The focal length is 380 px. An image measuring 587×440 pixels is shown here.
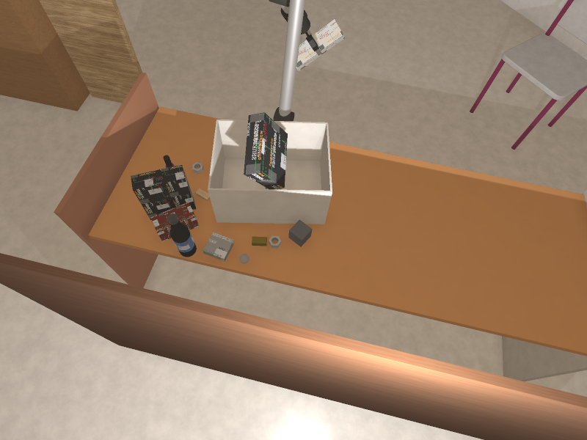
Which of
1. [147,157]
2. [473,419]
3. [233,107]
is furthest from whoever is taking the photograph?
[233,107]

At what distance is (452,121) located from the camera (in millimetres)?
2603

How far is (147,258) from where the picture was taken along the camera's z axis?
6.318 ft

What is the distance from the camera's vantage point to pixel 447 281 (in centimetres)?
132.8

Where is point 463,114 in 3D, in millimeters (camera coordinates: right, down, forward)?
(1181, -732, 2638)

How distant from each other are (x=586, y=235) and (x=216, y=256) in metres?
1.390

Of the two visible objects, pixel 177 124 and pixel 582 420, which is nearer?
pixel 582 420

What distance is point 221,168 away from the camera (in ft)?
4.729

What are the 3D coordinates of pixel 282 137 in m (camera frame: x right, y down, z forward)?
(-0.039, -0.286, 1.313)

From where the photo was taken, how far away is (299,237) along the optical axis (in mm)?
1323

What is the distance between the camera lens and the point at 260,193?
1.232 metres

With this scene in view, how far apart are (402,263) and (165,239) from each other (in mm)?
850

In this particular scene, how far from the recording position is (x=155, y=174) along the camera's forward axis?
1.249m

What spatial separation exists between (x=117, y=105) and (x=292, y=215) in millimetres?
1830

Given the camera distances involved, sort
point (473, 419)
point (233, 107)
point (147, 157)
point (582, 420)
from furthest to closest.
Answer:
point (233, 107), point (147, 157), point (473, 419), point (582, 420)

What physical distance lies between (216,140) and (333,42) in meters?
0.615

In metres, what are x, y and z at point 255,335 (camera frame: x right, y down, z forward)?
(-0.084, 0.257, 0.842)

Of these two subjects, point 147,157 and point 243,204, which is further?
point 147,157

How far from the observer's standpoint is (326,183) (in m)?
1.343

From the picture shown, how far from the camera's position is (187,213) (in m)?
1.329

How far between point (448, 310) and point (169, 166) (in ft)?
3.558

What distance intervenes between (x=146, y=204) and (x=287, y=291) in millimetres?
922
